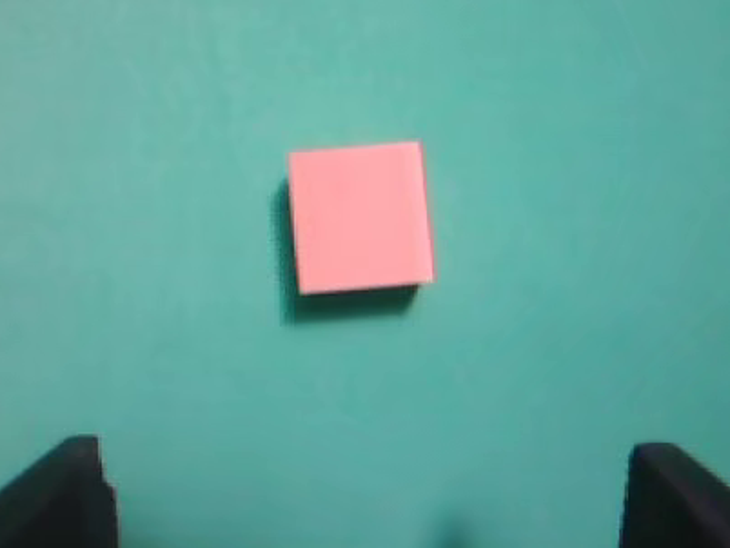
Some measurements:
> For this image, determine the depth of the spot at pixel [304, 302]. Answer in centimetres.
I'd say 21.9 cm.
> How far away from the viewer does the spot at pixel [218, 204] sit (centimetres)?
That's 21.9 cm.
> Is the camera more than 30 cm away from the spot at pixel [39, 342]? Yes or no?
no
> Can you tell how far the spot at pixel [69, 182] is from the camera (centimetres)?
It's about 21.9 cm away.
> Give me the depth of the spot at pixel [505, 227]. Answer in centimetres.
I'd estimate 21.9 cm.
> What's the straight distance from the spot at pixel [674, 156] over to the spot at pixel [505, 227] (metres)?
I'd say 0.045 m.
